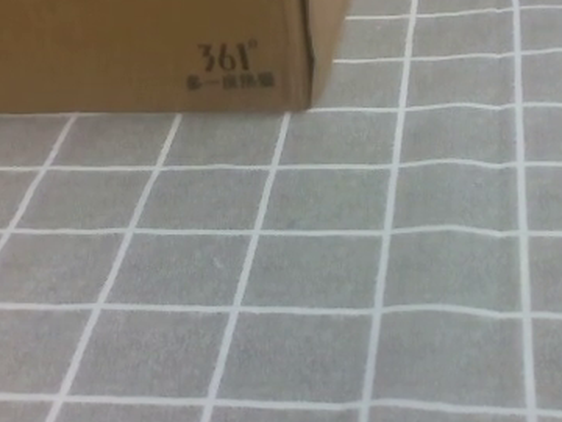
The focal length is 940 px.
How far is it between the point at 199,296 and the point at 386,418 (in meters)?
0.084

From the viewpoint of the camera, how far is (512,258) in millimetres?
318

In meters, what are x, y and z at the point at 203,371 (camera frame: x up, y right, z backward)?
(-0.051, -0.024, -0.298)

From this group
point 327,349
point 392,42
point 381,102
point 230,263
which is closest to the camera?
point 327,349

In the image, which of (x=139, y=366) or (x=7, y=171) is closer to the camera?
(x=139, y=366)

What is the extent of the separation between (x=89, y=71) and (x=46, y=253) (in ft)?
0.299

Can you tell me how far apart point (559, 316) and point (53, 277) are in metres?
0.177

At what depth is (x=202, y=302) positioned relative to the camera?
32.2 cm

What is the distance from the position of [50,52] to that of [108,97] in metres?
0.030

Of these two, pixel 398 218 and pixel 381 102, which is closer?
pixel 398 218

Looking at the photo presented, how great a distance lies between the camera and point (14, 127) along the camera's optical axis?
42.1cm

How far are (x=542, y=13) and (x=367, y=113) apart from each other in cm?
11.0

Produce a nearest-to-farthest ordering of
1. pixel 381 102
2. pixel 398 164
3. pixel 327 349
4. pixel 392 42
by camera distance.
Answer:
1. pixel 327 349
2. pixel 398 164
3. pixel 381 102
4. pixel 392 42

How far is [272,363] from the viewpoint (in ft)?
0.971

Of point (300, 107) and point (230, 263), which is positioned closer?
point (230, 263)

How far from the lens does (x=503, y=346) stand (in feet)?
0.949

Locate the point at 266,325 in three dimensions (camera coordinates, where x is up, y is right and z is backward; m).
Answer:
(-0.038, -0.005, -0.309)

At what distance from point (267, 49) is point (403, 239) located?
4.01 inches

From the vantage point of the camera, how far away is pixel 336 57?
434mm

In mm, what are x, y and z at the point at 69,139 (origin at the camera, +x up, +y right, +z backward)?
(30, -90, -408)

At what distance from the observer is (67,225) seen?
0.363m

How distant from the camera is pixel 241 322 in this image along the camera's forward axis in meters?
0.311

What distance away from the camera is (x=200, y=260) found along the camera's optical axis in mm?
338
